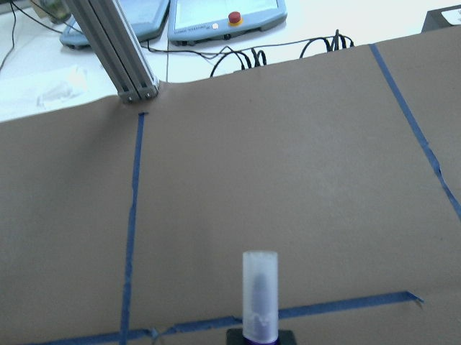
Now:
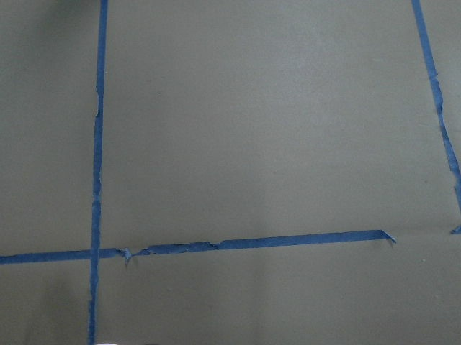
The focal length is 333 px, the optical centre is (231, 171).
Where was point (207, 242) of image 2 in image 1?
[231, 317]
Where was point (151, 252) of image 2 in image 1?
[177, 330]
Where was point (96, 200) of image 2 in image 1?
[127, 282]
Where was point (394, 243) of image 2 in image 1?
[422, 303]
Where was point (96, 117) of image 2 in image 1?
[130, 209]
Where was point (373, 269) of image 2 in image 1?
[406, 334]
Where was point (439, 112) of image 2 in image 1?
[438, 174]
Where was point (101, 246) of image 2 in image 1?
[129, 328]
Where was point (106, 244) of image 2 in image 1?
[135, 325]
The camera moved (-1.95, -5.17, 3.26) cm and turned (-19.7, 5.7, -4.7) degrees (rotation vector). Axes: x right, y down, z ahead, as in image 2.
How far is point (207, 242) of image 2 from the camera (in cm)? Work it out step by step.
Match in image 1: (231, 317)
Lens distortion: small
With the camera's turn undone = (231, 317) rotated by (19.7, -5.7, 4.7) degrees = (192, 193)
Parallax in y = 193 - 242 = -49 px
Pixels from centre = 193 - 171 = 22 px
Depth = (focal length × move down - pixels from centre × move ahead) / parallax = (333 × (-5.17) - 22 × 3.26) / (-49) = (-1721.61 - 71.72) / (-49) = -1793.33 / (-49) = 36.6 cm
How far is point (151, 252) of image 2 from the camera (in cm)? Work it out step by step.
Match in image 1: (177, 330)
Lens distortion: small
With the camera's turn undone = (177, 330) rotated by (19.7, -5.7, 4.7) degrees = (141, 201)
Parallax in y = 201 - 252 = -51 px
Pixels from centre = 201 - 171 = 30 px
Depth = (focal length × move down - pixels from centre × move ahead) / parallax = (333 × (-5.17) - 30 × 3.26) / (-51) = (-1721.61 - 97.8) / (-51) = -1819.41 / (-51) = 35.7 cm
